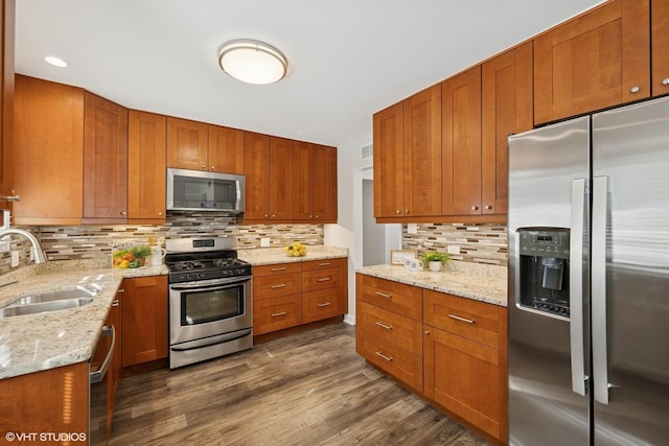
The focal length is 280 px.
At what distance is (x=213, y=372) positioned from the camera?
8.44ft

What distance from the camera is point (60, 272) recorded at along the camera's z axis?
253cm

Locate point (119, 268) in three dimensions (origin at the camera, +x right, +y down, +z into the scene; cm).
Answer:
(-200, 43, 263)

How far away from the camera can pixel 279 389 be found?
90.7 inches

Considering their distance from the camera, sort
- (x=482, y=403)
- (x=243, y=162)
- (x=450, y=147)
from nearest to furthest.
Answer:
(x=482, y=403) → (x=450, y=147) → (x=243, y=162)

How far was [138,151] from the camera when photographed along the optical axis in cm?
278

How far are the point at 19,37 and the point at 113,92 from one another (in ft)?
2.39

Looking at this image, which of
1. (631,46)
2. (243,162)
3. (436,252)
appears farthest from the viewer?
(243,162)

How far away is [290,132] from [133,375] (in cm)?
293

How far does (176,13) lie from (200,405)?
255 centimetres

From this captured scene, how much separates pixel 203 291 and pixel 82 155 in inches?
60.6

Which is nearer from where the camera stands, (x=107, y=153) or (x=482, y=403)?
(x=482, y=403)

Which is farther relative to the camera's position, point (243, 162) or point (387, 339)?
point (243, 162)

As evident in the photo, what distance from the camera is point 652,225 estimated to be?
1.09 metres

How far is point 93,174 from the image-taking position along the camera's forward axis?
246 cm

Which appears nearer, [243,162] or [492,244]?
[492,244]

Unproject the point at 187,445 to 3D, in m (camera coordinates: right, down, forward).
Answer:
(-0.89, 1.36, 1.72)

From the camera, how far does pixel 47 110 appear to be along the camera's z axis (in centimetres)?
222

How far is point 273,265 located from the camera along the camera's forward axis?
323 cm

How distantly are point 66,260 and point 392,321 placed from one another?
9.84ft

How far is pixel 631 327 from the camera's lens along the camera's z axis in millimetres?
1137

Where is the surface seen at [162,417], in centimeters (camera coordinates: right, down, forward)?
(-120, 136, 197)

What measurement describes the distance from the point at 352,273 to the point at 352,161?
1.50 metres
